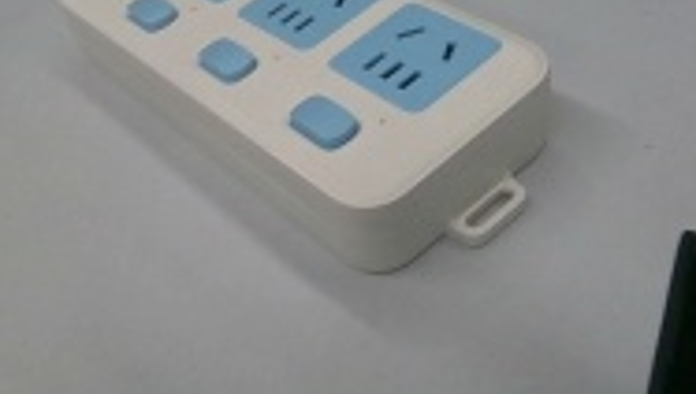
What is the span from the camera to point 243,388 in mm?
199

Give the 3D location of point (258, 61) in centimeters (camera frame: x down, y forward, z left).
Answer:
(-4.0, 23.5, 2.6)

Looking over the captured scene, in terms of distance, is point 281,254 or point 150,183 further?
point 150,183

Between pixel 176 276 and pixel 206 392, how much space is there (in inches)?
1.49

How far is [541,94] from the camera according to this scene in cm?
21.9

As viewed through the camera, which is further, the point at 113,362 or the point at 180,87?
the point at 180,87

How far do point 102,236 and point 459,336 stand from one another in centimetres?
10.8

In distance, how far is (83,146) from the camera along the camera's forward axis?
0.870 feet

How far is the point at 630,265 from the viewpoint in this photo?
209 millimetres

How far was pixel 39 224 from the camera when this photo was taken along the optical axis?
0.803 feet

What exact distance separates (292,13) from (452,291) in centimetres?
9.7

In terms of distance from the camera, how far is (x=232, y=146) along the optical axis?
23.1 centimetres

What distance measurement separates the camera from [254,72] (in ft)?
0.763

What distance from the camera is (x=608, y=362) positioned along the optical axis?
19.4 cm

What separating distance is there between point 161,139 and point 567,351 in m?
0.138

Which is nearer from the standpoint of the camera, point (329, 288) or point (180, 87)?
point (329, 288)

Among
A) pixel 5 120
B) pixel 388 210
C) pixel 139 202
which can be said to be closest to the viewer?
pixel 388 210

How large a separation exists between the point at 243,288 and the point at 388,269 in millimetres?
39

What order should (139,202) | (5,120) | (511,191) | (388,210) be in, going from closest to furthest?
(388,210) < (511,191) < (139,202) < (5,120)

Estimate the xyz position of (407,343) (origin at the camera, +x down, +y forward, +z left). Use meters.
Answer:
(0.035, 0.202, -0.013)

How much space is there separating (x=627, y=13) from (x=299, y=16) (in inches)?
3.97

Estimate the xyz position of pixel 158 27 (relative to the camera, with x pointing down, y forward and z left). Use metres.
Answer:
(-0.055, 0.253, 0.061)

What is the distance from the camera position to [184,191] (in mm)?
245
